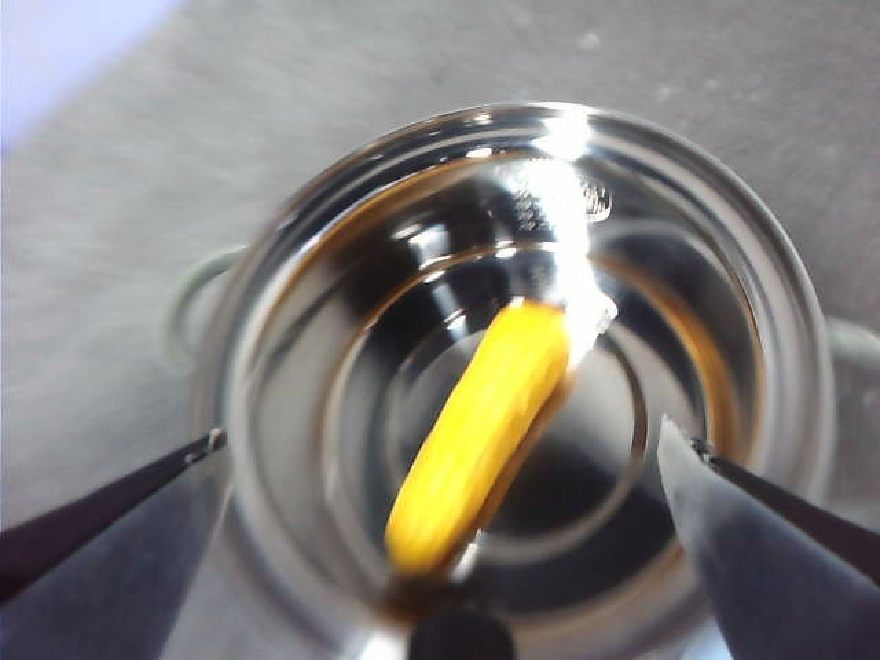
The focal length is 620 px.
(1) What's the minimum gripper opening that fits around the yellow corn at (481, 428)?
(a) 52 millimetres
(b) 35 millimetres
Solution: (b) 35 millimetres
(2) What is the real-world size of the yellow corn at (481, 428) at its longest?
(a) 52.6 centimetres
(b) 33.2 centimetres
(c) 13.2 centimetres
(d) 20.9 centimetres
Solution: (c) 13.2 centimetres
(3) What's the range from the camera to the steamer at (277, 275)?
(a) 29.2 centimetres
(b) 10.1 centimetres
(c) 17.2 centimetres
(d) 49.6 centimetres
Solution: (a) 29.2 centimetres
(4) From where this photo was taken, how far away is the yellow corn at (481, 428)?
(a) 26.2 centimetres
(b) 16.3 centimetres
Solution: (a) 26.2 centimetres
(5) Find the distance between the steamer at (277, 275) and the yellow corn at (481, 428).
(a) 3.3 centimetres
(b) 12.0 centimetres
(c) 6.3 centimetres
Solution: (b) 12.0 centimetres
